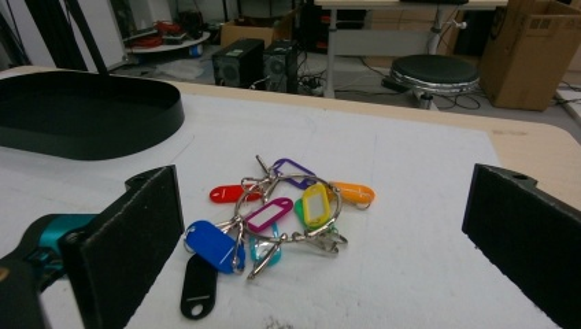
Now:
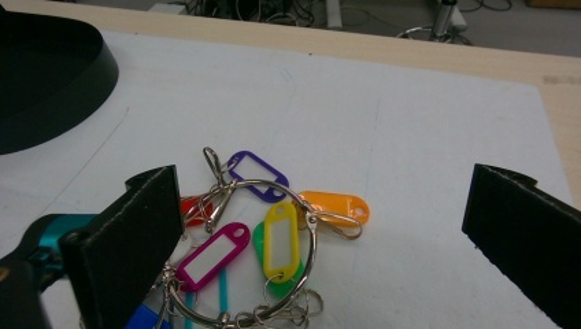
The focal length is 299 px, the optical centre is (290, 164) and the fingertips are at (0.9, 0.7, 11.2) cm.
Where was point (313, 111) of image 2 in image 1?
[330, 140]
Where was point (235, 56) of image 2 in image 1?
[271, 108]
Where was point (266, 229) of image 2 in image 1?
[304, 201]
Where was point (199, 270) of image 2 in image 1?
[258, 221]
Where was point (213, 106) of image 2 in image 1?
[257, 135]
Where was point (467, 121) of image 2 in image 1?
[439, 149]
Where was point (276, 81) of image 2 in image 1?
[302, 123]
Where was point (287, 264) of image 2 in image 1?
[322, 214]
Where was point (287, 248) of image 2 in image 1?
[320, 207]
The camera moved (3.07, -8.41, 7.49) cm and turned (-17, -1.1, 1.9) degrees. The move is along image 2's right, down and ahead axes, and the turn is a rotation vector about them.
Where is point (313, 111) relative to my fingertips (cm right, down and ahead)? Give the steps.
Same point in image 1: (330, 140)
Lens distortion: small
Corrected for the turn = (330, 140) rotated by (17, 1.1, -1.9) degrees = (337, 44)
Disparity in y = 44 - 111 = -67 px
Pixels from centre = 44 - 164 = -120 px
Depth = (focal length * move down - pixels from centre * move ahead) / disparity = (299 * (-8.41) - (-120) * 7.49) / (-67) = (-2514.59 - (-898.8)) / (-67) = -1615.79 / (-67) = 24.1 cm
Right of the camera = (x - centre x) * depth / focal length = (313 - 290) * 24.1 / 299 = 1.9 cm
Down from the camera = (y - centre y) * depth / focal length = (111 - 164) * 24.1 / 299 = -4.3 cm
From the fingertips = (right, down, depth) - fingertips = (1.9, -4.3, 24.1) - (0.9, 0.7, 11.2) = (1.0, -5.0, 12.9) cm
If I closed now, would that point be between the fingertips? no
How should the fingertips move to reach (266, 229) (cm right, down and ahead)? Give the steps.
Same point in image 1: (304, 201)
Lens distortion: small
Corrected for the turn = (304, 201) rotated by (17, 1.1, -1.9) degrees = (310, 111)
Disparity in y = 111 - 229 = -118 px
Pixels from centre = 111 - 164 = -53 px
Depth = (focal length * move down - pixels from centre * move ahead) / disparity = (299 * (-8.41) - (-53) * 7.49) / (-118) = (-2514.59 - (-396.97)) / (-118) = -2117.62 / (-118) = 17.9 cm
Right of the camera = (x - centre x) * depth / focal length = (266 - 290) * 17.9 / 299 = -1.4 cm
Down from the camera = (y - centre y) * depth / focal length = (229 - 164) * 17.9 / 299 = 3.9 cm
From the fingertips = (right, down, depth) - fingertips = (-1.4, 3.9, 17.9) - (0.9, 0.7, 11.2) = (-2.3, 3.2, 6.7) cm
If I closed now, would that point be between the fingertips? no
